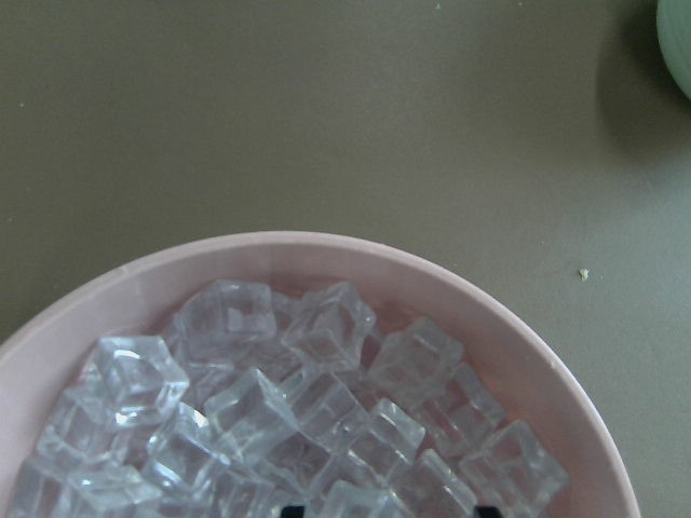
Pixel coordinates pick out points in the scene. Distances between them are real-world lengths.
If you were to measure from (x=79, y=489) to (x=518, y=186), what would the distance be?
226mm

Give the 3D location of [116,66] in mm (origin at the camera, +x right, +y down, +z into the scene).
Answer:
(-110, -91, 238)

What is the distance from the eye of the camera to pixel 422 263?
14.1 centimetres

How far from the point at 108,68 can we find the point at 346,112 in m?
0.115

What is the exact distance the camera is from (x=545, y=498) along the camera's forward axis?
0.525ft

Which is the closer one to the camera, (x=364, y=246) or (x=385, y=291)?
(x=364, y=246)

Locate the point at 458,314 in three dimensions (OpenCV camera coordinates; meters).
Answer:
(0.035, 0.018, 0.156)

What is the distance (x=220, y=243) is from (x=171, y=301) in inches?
1.63

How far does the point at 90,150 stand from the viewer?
0.231 meters

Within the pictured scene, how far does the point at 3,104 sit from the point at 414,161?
0.194m

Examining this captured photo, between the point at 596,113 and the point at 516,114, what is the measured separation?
0.045m

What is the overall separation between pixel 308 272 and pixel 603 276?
0.560 ft

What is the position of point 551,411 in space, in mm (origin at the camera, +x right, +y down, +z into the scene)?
(63, 47, 153)

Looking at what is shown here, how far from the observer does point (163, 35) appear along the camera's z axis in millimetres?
243

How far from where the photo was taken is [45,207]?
0.225m

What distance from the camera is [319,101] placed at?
248mm

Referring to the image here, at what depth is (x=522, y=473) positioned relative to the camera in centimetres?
16.3

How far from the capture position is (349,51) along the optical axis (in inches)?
9.99

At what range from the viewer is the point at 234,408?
173 mm

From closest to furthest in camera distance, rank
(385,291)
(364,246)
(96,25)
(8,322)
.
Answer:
(364,246), (385,291), (8,322), (96,25)

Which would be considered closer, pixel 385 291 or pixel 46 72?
pixel 385 291

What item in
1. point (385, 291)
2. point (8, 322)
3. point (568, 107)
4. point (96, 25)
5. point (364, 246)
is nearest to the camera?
point (364, 246)

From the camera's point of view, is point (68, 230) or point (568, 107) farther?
point (568, 107)
